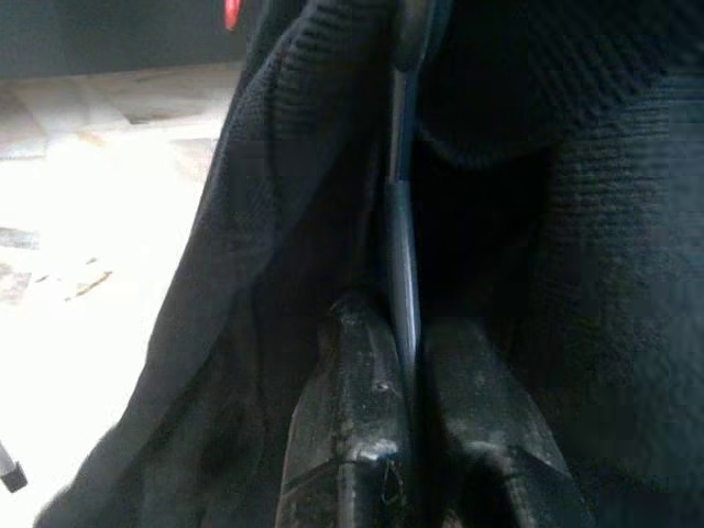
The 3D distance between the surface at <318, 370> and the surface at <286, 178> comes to 3.4 cm.
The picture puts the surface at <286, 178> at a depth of 7.9 cm.
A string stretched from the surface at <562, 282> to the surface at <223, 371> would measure 7.7 cm.
